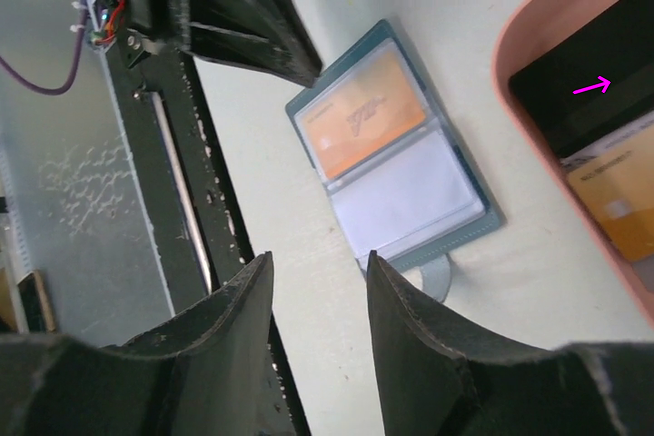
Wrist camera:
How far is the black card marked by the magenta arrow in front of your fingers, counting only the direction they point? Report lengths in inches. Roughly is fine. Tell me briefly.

About 4 inches along the axis.

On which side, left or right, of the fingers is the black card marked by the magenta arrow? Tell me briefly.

Right, I think.

